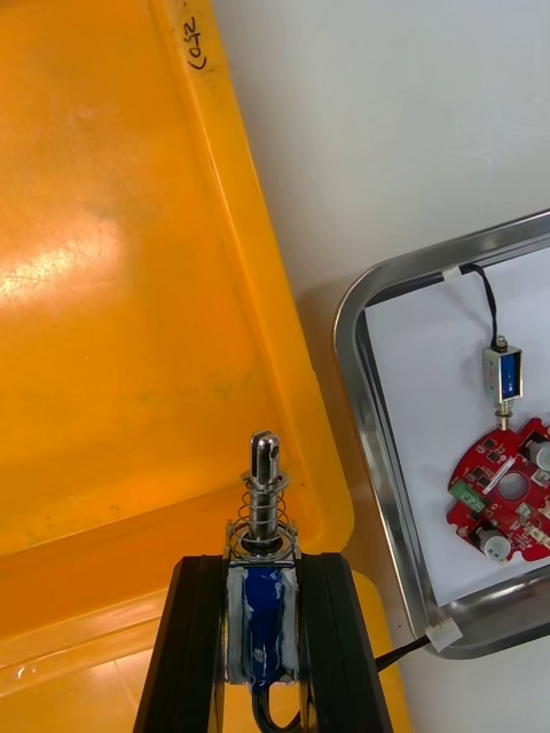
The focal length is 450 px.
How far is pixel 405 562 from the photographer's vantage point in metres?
0.26

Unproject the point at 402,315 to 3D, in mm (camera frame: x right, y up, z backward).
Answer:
(79, 23, -255)

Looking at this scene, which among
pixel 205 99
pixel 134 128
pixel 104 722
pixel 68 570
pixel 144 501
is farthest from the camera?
pixel 104 722

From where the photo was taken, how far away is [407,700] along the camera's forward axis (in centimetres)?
32.6

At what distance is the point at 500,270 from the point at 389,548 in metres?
0.17

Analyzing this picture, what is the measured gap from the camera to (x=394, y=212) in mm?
245

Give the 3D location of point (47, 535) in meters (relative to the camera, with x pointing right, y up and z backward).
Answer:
(-0.129, -0.107, -0.266)

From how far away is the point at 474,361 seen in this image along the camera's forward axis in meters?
0.27

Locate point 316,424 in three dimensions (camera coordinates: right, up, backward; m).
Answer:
(0.023, -0.030, -0.195)

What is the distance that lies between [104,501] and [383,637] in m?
0.17

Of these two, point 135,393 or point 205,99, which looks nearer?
point 205,99

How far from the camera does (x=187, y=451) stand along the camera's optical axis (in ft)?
0.86

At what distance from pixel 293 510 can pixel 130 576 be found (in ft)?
0.29

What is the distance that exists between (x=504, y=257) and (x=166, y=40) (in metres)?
0.20

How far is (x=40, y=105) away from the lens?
0.707 feet

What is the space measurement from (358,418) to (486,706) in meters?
0.27

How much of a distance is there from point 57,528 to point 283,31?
11.74 inches

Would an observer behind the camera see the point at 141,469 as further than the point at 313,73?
Yes

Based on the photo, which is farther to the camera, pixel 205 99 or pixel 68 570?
pixel 68 570

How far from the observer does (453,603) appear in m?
0.30

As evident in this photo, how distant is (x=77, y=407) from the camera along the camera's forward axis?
9.86 inches

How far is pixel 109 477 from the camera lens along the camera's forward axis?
261mm

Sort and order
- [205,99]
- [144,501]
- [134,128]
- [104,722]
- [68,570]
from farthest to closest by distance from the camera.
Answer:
[104,722] → [144,501] → [68,570] → [134,128] → [205,99]
